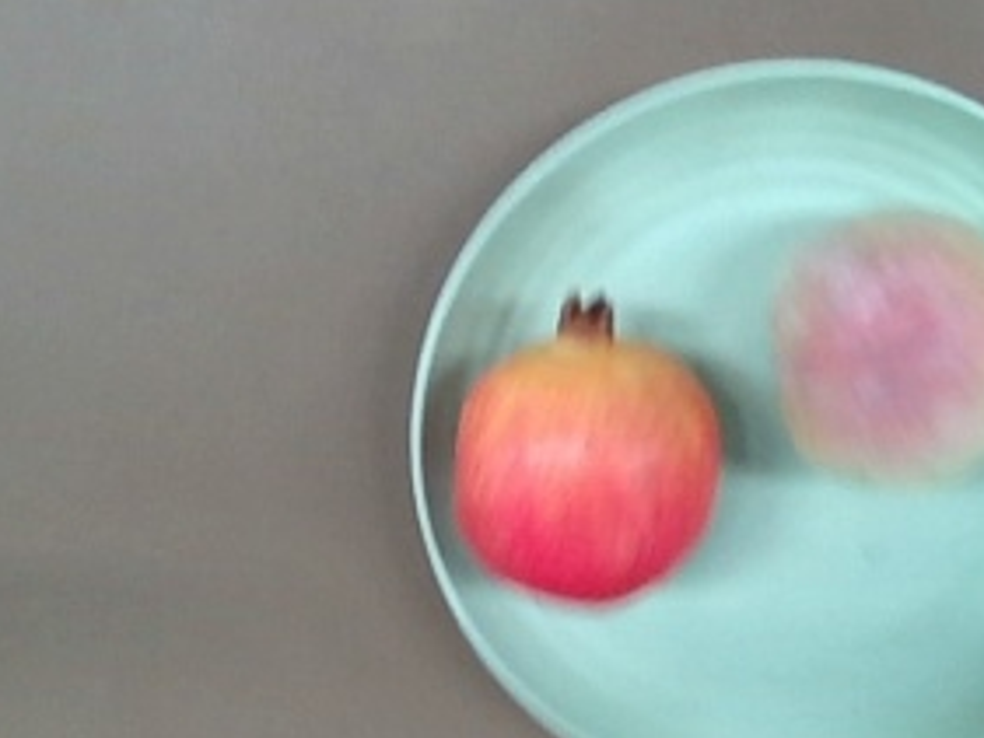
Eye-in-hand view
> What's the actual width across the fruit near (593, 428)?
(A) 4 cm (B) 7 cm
B
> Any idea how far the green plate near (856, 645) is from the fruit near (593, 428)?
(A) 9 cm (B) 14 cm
B
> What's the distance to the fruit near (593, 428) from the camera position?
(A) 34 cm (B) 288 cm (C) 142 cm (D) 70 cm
A
